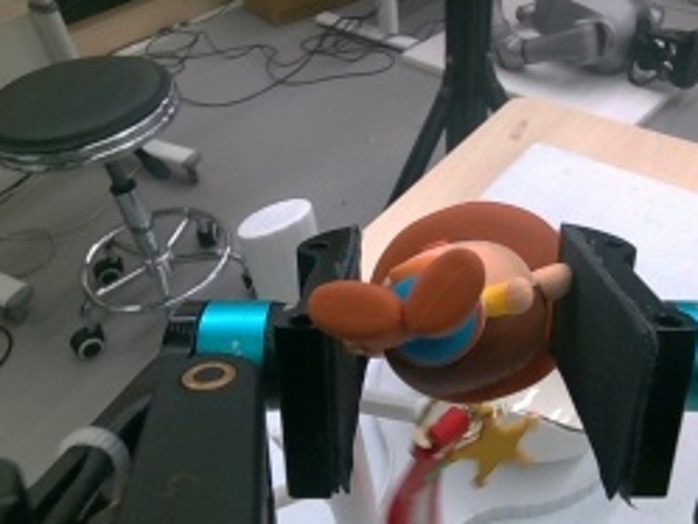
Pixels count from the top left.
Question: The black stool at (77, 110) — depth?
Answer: The camera is 102 centimeters from the black stool at (77, 110).

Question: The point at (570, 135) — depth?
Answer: The camera is 65 centimeters from the point at (570, 135).

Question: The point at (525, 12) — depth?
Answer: The camera is 209 centimeters from the point at (525, 12).

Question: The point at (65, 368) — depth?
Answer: The camera is 130 centimeters from the point at (65, 368).

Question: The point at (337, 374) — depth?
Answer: The camera is 9 centimeters from the point at (337, 374).

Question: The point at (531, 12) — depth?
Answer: The camera is 206 centimeters from the point at (531, 12).

